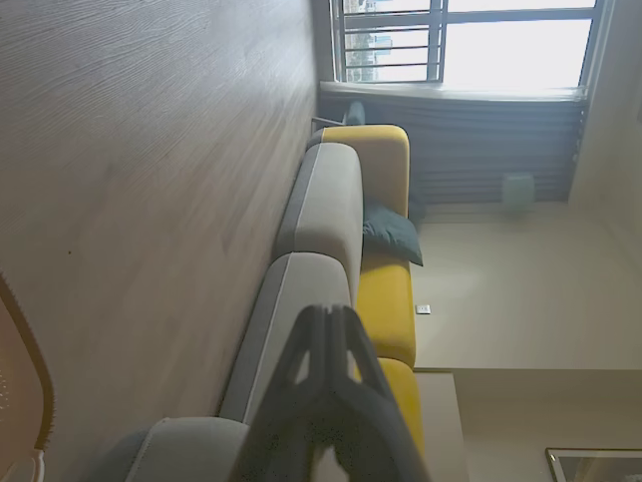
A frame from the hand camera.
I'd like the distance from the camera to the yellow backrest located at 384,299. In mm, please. Looks like 2567 millimeters.
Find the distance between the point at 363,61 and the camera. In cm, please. Roughly 393.2 centimeters from the viewpoint.
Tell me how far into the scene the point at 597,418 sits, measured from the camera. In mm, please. Looks like 2402 millimeters.
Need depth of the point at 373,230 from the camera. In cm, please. Approximately 287.6 centimeters.
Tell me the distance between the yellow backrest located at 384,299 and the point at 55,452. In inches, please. Somewhere around 77.8 inches.
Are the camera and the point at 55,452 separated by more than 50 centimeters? Yes
